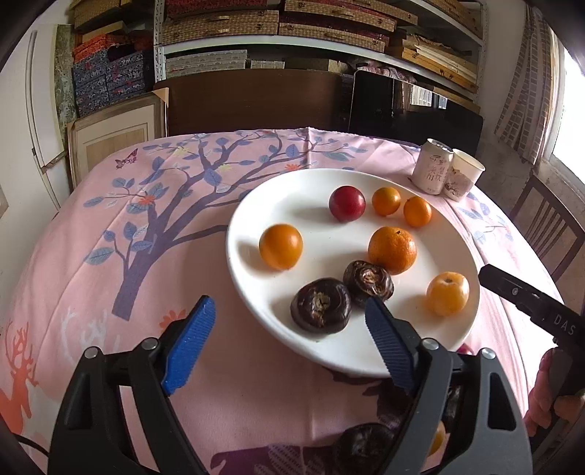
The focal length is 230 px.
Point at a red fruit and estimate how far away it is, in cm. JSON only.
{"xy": [346, 201], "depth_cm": 23.1}
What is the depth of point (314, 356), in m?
0.115
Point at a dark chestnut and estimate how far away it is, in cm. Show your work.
Location: (321, 306)
Edge pixels: (290, 305), (350, 305)
Size in pixels = 350 - 290 = 60 px
Actual size ≈ 4.2 cm
Distance = focal length · actual size / size in pixels = 230 · 4.2 / 60 = 16.1 cm
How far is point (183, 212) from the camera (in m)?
0.250
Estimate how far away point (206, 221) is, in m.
0.240
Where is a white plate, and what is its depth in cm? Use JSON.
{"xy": [295, 198], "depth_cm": 26.2}
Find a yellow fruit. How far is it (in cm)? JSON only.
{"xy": [448, 292], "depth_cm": 14.6}
